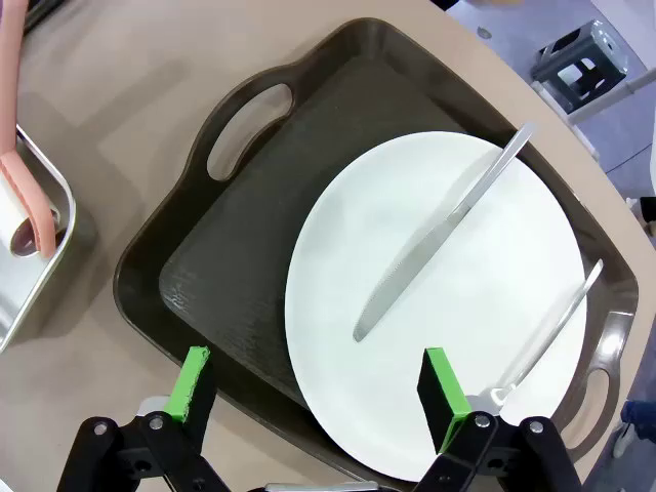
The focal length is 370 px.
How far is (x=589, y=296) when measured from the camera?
29.7 centimetres

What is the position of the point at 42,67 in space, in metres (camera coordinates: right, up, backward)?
(-0.243, 0.158, -0.218)

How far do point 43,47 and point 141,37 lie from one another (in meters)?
0.102

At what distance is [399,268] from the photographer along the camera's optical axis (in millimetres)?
248

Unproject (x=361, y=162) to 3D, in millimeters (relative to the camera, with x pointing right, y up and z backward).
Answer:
(21, 60, -239)

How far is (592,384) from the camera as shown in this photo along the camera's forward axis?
0.950 feet

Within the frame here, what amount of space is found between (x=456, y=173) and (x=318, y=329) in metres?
0.150

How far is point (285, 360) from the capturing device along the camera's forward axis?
9.28 inches

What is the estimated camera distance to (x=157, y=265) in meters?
0.225

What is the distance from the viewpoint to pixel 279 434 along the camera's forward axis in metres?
0.209

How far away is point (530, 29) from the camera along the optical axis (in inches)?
54.95

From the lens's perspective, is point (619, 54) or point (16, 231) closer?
point (16, 231)

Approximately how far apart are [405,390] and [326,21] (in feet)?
0.964

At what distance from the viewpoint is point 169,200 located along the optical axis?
8.57 inches

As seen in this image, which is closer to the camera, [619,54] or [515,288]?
[515,288]

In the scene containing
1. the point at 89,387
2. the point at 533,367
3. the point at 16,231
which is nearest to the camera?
the point at 16,231

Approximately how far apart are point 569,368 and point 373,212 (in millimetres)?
214

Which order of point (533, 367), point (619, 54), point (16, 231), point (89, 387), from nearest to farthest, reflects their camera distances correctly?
point (16, 231) → point (89, 387) → point (533, 367) → point (619, 54)

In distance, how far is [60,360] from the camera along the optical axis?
20.3 centimetres

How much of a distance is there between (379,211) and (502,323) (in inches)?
5.02

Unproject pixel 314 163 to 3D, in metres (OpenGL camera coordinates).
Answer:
(-0.011, 0.063, -0.255)

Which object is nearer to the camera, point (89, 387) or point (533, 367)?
point (89, 387)

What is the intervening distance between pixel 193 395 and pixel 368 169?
0.181m
